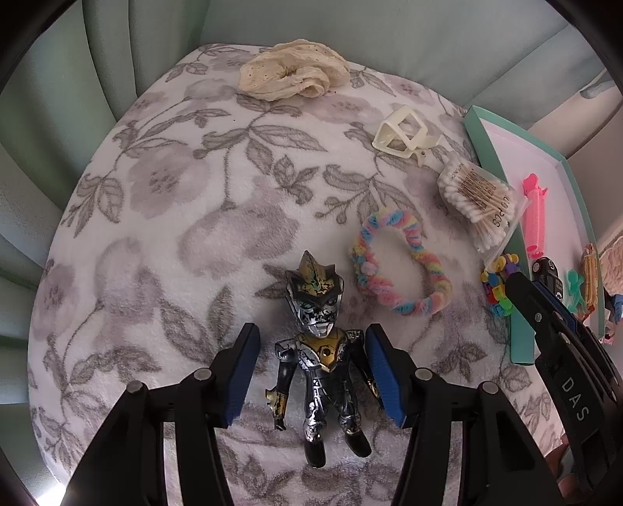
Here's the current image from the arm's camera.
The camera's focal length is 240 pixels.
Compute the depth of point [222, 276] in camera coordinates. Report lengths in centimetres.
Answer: 12.7
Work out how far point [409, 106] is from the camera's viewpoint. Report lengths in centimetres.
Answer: 21.8
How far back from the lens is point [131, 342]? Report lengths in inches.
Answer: 4.1
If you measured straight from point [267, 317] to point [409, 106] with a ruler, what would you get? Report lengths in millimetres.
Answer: 276
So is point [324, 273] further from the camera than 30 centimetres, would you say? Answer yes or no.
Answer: No
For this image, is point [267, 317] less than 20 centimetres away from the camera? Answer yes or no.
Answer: Yes
